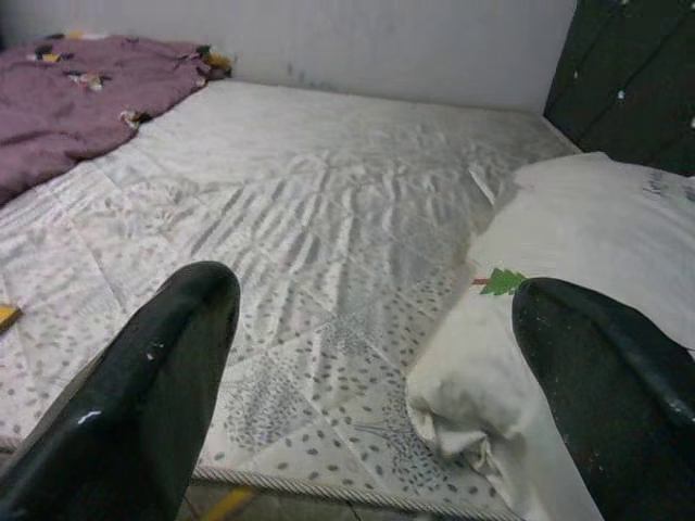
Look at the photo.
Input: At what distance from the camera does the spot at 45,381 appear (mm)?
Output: 410 mm
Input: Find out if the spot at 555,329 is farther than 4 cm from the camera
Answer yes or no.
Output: yes
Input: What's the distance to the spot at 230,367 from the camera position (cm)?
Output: 44.2 cm
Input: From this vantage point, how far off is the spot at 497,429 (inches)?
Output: 13.3 in
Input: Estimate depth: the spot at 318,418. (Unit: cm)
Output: 40.3 cm
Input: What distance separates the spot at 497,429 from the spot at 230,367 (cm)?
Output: 25.6 cm
